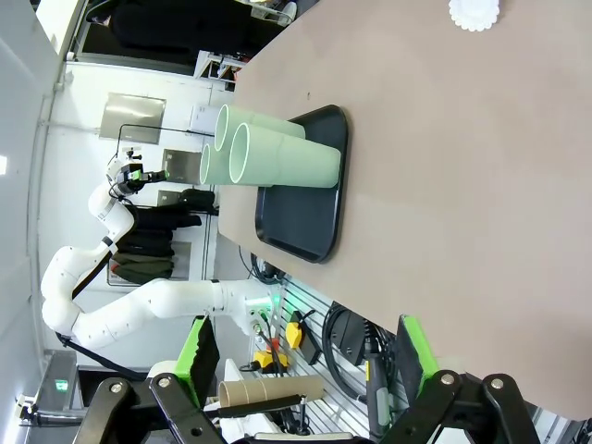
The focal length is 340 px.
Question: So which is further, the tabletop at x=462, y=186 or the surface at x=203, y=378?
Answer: the tabletop at x=462, y=186

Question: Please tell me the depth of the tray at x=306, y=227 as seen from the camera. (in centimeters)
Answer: around 60.2 cm

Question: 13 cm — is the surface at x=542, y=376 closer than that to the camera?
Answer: no

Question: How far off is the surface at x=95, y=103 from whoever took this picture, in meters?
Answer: around 3.419 m

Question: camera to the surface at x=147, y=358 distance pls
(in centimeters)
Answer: around 405.6 cm

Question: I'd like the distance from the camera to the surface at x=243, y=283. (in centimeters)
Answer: around 103.1 cm

